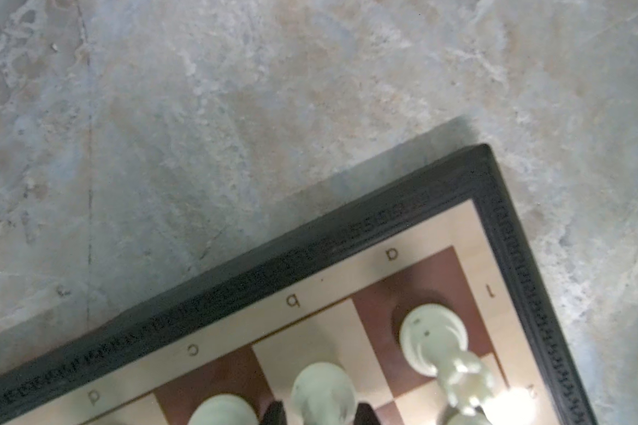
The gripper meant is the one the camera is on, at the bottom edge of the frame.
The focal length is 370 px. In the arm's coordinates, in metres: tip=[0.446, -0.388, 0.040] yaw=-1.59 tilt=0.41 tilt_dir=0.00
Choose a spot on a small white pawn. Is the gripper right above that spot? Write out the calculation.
Small white pawn: at (323, 389)
Spot straight below the gripper: (315, 422)
Error right in the image ≈ 0.003 m
Error up in the image ≈ 0.004 m
Image right, in the arm's axes = (cos(yaw), sin(yaw)) = (cos(-1.59), sin(-1.59)) = (-0.019, -1.000)
Image up, in the arm's axes = (-sin(yaw), cos(yaw)) = (1.000, -0.019)
Move = error right * image right + error up * image up = 0.003 * (-0.019, -1.000) + 0.004 * (1.000, -0.019) = (0.004, -0.003) m
Goal = tip + move = (0.446, -0.388) + (0.004, -0.003) = (0.450, -0.391) m
Distance to move = sqrt(0.004^2 + (-0.003)^2) = 0.005 m
Lined up (within 0.02 m)? 0.005 < 0.02, so yes
